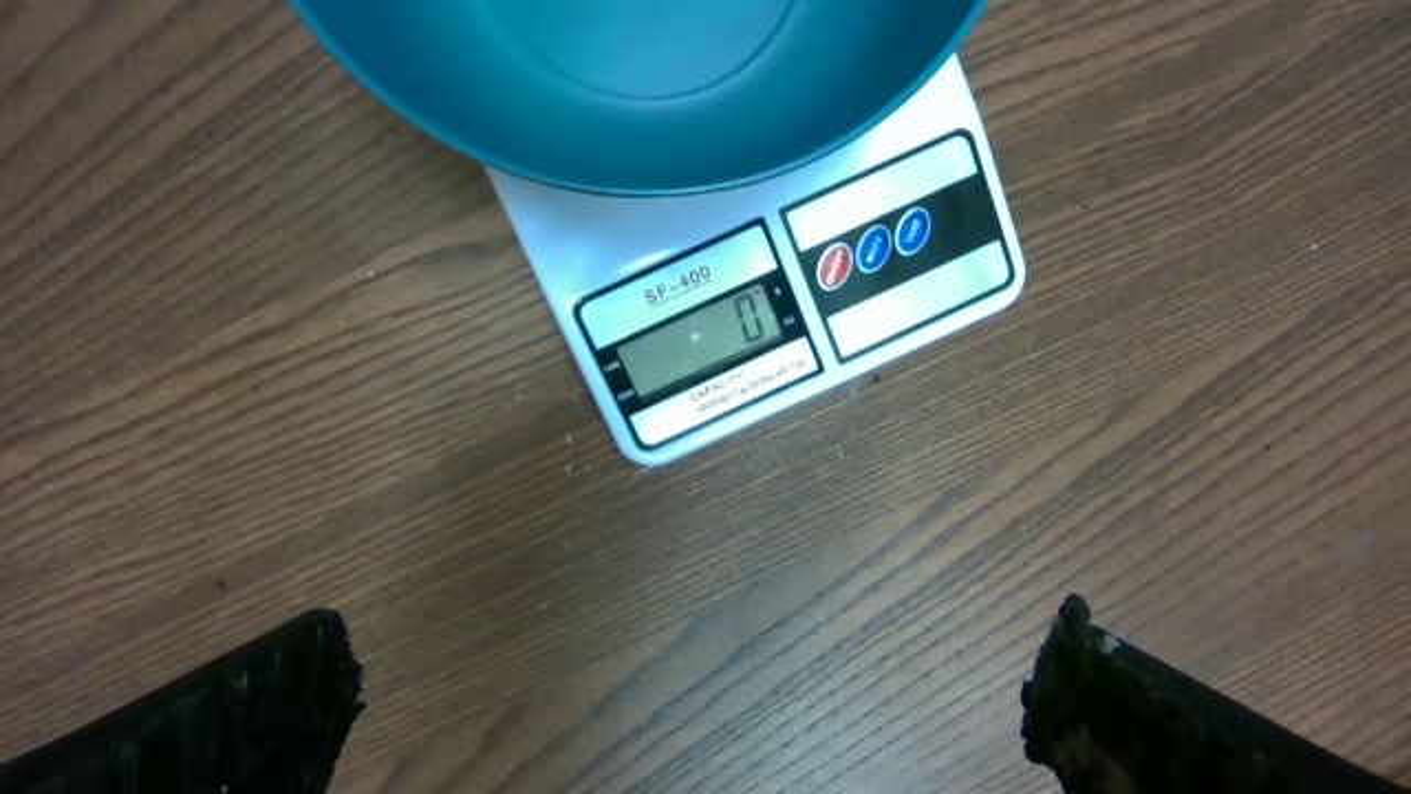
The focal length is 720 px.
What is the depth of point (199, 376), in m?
0.241
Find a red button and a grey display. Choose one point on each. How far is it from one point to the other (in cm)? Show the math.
Red button: at (834, 263), depth ≈ 23.5 cm
Grey display: at (733, 327), depth ≈ 23.5 cm
Difference in the image plane ≈ 3.9 cm
Depth difference = 23.5 − 23.5 = 0.0 cm
Total distance = √(difference in the image plane² + depth difference²) = √(3.9² + 0.0²) = 3.9 cm
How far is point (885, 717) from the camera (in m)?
0.274
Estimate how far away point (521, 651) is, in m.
0.260
